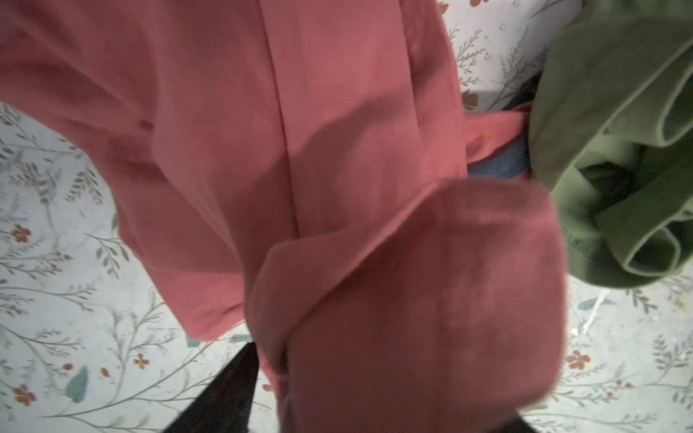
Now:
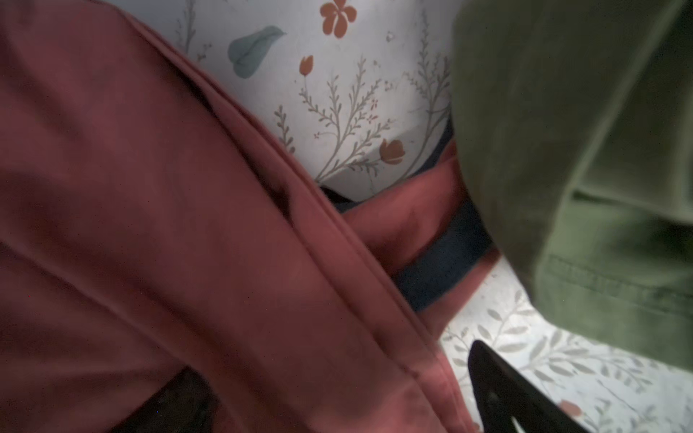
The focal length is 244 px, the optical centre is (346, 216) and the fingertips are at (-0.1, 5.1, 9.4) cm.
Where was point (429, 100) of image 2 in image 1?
[506, 81]
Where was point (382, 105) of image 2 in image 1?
[478, 66]
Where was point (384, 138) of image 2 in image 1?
[469, 89]
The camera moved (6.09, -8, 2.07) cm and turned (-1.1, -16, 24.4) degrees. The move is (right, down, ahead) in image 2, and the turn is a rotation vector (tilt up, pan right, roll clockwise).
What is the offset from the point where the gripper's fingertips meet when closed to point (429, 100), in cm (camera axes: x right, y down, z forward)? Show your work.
In image 1: (506, 81)
Lens distortion: small
Corrected for the turn = (506, 81) rotated by (1.1, 16, -24.4) degrees = (530, -40)
Disparity in y = -40 - 100 = -140 px
Pixels from centre = -40 - 216 = -256 px
Depth = (focal length × move down - pixels from centre × move ahead) / disparity = (244 × (-8) - (-256) × 2.07) / (-140) = (-1952 - (-529.92)) / (-140) = -1422.08 / (-140) = 10.2 cm
Right of the camera ≈ 3.5 cm
Down from the camera ≈ -4.5 cm
Offset = (right, down, depth) - fingertips = (3.5, -4.5, 10.2) - (-0.1, 5.1, 9.4) = (3.6, -9.6, 0.8) cm
Between the fingers? no
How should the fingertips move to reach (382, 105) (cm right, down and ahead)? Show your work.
In image 1: (478, 66)
Lens distortion: small
Corrected for the turn = (478, 66) rotated by (1.1, 16, -24.4) degrees = (487, -33)
Disparity in y = -33 - 105 = -138 px
Pixels from centre = -33 - 216 = -249 px
Depth = (focal length × move down - pixels from centre × move ahead) / disparity = (244 × (-8) - (-249) × 2.07) / (-138) = (-1952 - (-515.43)) / (-138) = -1436.57 / (-138) = 10.4 cm
Right of the camera ≈ 1.5 cm
Down from the camera ≈ -4.4 cm
Offset = (right, down, depth) - fingertips = (1.5, -4.4, 10.4) - (-0.1, 5.1, 9.4) = (1.6, -9.5, 1.0) cm
Between the fingers? no
